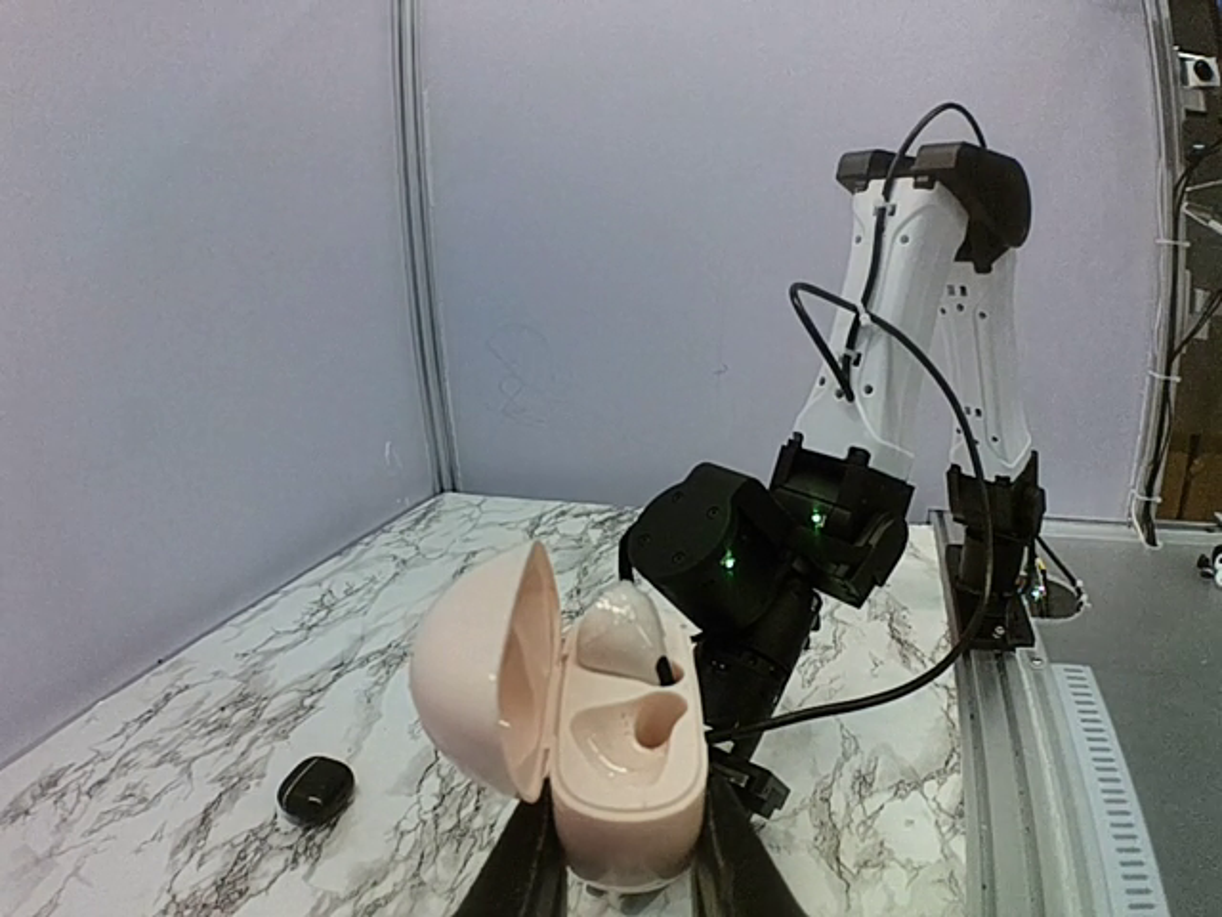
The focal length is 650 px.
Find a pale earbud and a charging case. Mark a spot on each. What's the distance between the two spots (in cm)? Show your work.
Pale earbud: pixel (621, 640), depth ≈ 9.4 cm
Charging case: pixel (510, 707), depth ≈ 7.5 cm
Gap in the image plane ≈ 1.4 cm
Depth gap = 9.4 − 7.5 = 1.9 cm
Straight-line distance = √(gap in the image plane² + depth gap²) = √(1.4² + 1.9²) = 2.4 cm
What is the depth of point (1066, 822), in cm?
29.1
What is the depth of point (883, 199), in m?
0.35
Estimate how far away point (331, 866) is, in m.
0.31
